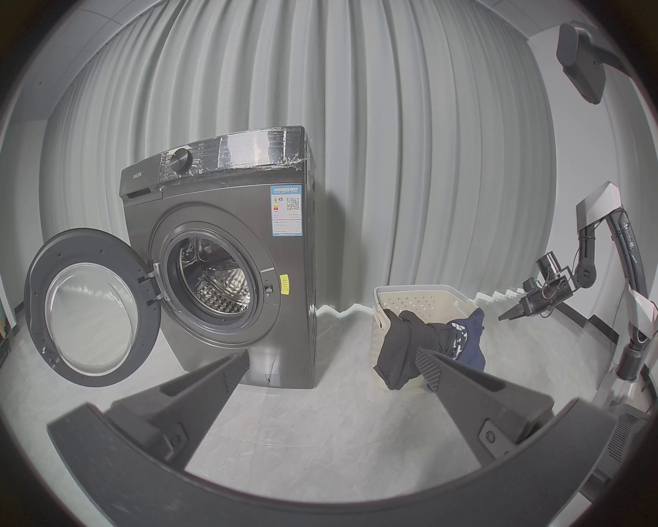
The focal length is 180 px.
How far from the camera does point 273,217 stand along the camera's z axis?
1.222ft

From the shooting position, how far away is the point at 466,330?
1.509ft

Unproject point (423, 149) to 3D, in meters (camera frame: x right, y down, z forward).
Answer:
(0.505, -0.594, 0.775)

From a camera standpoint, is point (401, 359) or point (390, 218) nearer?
point (401, 359)

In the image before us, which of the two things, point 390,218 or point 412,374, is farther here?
point 390,218

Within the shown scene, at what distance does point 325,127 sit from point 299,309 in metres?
0.895

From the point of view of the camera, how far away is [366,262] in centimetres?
105.0

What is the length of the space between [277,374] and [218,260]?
541 millimetres

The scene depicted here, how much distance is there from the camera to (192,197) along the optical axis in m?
0.348

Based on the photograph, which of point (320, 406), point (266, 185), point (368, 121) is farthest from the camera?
point (368, 121)

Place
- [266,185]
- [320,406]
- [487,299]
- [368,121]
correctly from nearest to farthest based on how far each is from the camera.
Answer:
[266,185] < [320,406] < [368,121] < [487,299]

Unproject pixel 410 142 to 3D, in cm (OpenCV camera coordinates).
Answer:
(44.2, -64.2, 79.0)

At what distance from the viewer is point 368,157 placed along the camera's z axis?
0.860 m

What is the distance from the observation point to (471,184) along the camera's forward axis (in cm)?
85.1

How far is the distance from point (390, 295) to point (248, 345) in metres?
0.564

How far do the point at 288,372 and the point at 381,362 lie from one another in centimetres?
32.0

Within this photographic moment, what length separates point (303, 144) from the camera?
0.322m

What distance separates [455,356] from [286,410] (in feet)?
2.016

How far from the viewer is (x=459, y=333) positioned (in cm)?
46.2

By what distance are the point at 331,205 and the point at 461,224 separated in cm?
82.6

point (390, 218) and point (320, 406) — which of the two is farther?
point (390, 218)

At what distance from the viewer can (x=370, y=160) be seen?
85.9 centimetres

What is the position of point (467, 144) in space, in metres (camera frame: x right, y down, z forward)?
(0.823, -0.692, 0.753)
